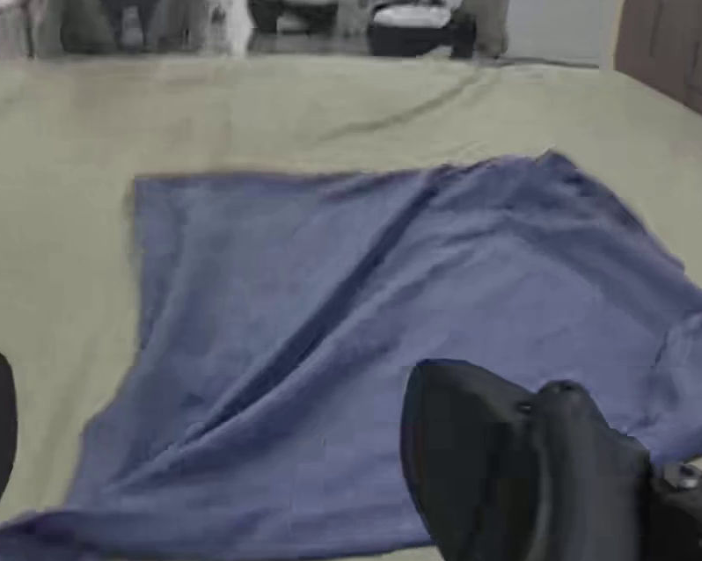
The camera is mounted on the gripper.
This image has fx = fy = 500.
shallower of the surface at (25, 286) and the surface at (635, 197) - the surface at (25, 286)
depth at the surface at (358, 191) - 57.4 cm
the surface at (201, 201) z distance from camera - 51.4 cm
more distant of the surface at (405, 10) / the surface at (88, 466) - the surface at (405, 10)
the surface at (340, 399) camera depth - 34.6 cm
